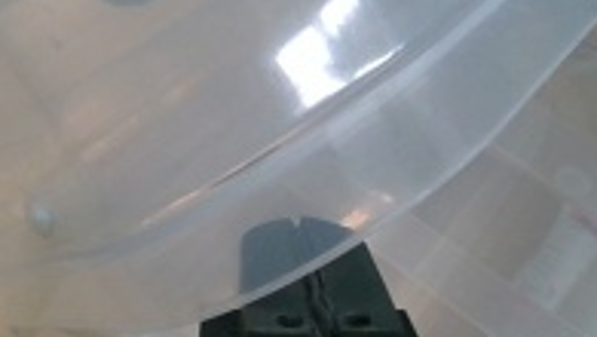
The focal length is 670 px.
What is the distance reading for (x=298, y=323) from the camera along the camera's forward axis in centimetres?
8.4

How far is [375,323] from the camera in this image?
0.082 meters

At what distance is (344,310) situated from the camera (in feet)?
0.276

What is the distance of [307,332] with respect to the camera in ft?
0.264

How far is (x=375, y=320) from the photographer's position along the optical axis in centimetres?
8.2

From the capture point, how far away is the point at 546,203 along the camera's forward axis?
414 mm

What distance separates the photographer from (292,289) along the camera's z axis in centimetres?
9.2

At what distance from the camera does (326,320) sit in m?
0.085
